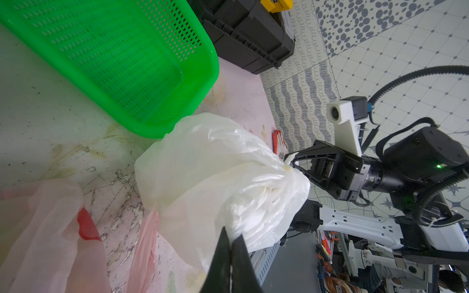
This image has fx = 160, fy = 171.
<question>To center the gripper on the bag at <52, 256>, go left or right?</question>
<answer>That's left.</answer>
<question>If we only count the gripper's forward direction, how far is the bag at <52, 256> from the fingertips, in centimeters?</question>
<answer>Roughly 0.8 centimeters ahead of the tips.</answer>
